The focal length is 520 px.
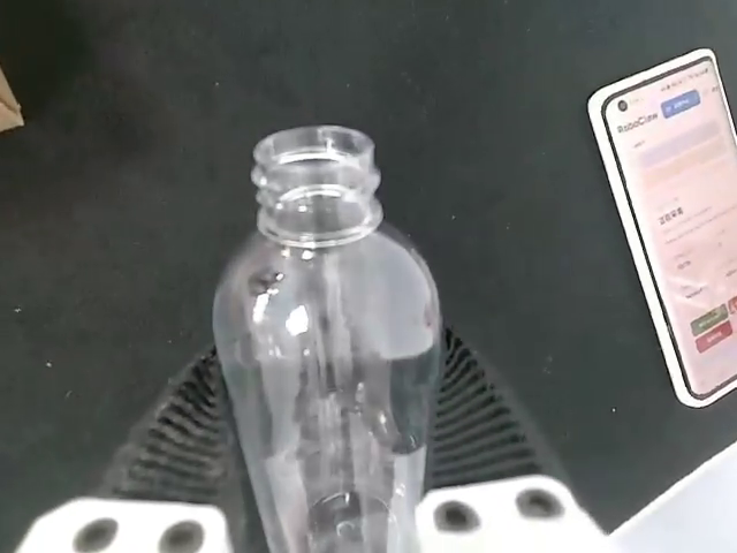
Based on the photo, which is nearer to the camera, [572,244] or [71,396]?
[71,396]

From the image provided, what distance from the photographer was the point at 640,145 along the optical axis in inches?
9.76

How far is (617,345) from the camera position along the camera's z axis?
0.25 m

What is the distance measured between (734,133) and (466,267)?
0.538 ft

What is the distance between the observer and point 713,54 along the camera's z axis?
0.26 m

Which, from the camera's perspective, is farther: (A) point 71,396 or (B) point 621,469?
(B) point 621,469

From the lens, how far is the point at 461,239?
0.23m

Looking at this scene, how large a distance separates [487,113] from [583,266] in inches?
3.27

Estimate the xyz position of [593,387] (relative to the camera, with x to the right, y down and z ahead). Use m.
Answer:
(0.108, 0.055, 0.246)

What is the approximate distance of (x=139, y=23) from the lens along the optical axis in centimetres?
18.6

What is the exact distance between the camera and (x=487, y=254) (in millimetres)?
229

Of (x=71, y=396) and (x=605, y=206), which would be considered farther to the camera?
(x=605, y=206)

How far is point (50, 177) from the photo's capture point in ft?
0.59

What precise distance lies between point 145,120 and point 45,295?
0.231 ft

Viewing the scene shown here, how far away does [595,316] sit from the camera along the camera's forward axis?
0.805 ft

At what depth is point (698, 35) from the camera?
0.26m

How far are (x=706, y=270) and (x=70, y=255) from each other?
0.929ft

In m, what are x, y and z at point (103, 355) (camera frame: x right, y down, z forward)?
(-0.093, 0.031, 0.188)

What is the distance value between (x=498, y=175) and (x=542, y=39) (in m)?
0.07

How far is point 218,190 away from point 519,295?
5.38 inches

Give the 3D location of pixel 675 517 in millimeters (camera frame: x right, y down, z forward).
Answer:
(156, 124, 261)
